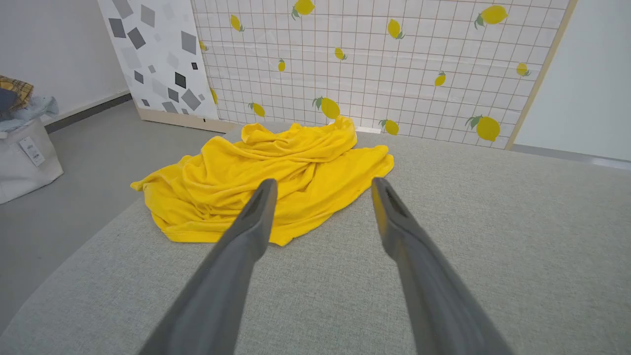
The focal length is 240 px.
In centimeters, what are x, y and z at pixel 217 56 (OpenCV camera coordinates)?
(-41.5, -47.6, 100.8)

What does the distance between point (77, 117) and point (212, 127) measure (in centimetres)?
94.7

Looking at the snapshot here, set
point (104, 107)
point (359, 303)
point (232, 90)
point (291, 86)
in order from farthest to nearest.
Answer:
point (104, 107), point (232, 90), point (291, 86), point (359, 303)

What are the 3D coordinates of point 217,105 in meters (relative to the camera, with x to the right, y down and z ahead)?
(-0.472, -0.306, 1.150)

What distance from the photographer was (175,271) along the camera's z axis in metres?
0.23

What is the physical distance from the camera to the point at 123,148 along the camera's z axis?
1.16 meters

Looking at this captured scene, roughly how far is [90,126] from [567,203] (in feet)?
6.58

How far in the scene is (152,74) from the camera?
3.786 ft

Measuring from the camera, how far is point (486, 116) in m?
0.83

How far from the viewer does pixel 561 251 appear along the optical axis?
0.23 metres

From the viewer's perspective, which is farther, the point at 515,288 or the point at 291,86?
the point at 291,86

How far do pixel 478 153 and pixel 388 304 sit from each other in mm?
327

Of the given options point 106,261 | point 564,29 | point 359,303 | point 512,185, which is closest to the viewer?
point 359,303

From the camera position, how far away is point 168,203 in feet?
0.93

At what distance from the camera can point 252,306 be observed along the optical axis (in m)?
0.20

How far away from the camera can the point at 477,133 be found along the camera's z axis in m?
0.87

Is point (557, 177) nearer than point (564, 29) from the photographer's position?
Yes

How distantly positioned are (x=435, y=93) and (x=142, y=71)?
1.33 m

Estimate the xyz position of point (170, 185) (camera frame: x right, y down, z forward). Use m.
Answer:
(-0.188, 0.022, 0.309)

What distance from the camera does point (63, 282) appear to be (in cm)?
23.9

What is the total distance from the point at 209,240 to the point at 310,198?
119 millimetres

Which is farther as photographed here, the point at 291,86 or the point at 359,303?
the point at 291,86

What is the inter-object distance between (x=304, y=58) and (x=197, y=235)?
81.8cm
